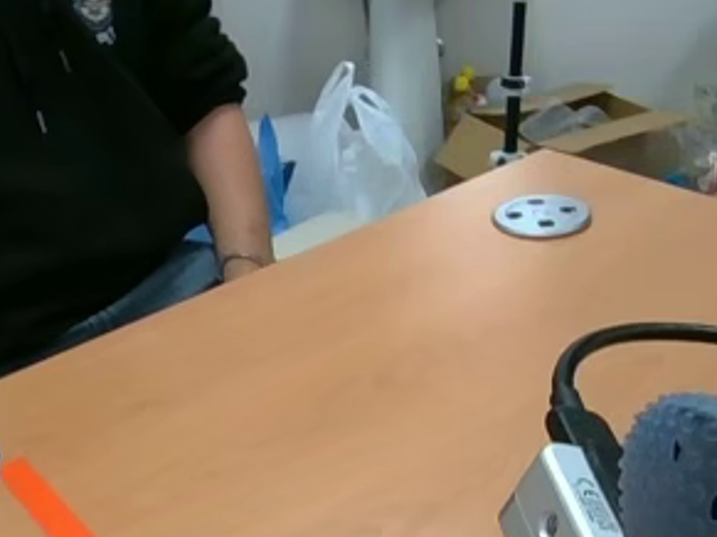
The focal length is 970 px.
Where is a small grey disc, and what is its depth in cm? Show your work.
Location: (538, 218)
Edge pixels: (496, 215), (590, 215)
Apparent size = 590 − 496 = 94 px
True size ≈ 7.4 cm
Depth = focal length × true size ÷ apparent size = 970 × 7.4 ÷ 94 = 76.4 cm
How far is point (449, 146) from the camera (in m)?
2.37
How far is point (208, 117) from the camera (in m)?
1.04
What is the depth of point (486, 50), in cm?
248.1
